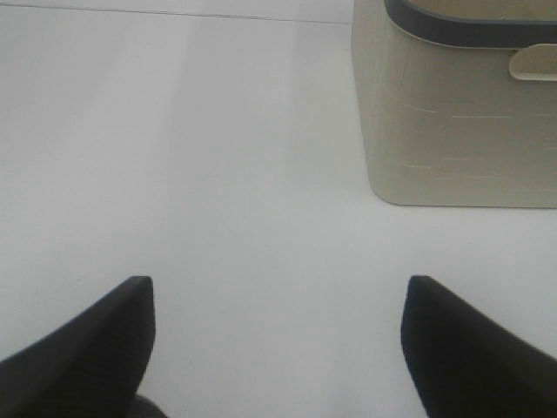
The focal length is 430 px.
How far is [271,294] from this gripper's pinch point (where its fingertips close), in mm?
269

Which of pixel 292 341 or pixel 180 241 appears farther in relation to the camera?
pixel 180 241

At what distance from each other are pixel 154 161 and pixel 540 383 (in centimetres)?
45.9

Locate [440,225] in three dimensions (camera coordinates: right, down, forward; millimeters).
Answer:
(160, 31, 432)

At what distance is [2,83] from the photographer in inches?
22.77

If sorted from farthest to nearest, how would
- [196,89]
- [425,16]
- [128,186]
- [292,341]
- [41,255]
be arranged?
1. [196,89]
2. [128,186]
3. [41,255]
4. [292,341]
5. [425,16]

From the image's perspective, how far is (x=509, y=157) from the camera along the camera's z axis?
0.381 metres

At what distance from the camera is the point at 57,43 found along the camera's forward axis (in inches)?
25.27

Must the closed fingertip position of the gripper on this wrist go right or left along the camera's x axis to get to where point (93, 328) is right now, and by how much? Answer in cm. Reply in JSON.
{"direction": "left", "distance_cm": 3.7}

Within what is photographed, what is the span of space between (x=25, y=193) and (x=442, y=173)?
0.417 m

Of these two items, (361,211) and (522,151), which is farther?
(361,211)

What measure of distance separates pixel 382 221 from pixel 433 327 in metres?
0.340

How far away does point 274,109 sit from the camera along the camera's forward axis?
549 mm

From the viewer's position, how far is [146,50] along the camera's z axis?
24.86 inches

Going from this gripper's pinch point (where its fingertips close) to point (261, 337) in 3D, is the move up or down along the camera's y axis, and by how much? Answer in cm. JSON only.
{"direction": "down", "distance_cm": 8.6}

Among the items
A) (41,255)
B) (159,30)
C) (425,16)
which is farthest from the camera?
(159,30)

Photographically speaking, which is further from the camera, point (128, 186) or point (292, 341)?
point (128, 186)

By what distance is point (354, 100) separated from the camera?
1.838 feet

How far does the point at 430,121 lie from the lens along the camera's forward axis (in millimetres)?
353

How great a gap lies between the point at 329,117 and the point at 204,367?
1.066 ft

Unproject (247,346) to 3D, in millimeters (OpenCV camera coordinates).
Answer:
(-25, 123, 353)

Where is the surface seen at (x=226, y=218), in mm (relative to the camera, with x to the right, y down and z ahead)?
(-52, 24, 437)

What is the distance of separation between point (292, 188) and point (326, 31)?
325 millimetres

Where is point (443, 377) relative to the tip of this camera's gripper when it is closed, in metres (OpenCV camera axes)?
(0.036, 0.009, -0.023)

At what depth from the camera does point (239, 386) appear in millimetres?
333

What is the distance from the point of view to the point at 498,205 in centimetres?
43.9

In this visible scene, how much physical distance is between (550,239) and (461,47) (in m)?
0.233
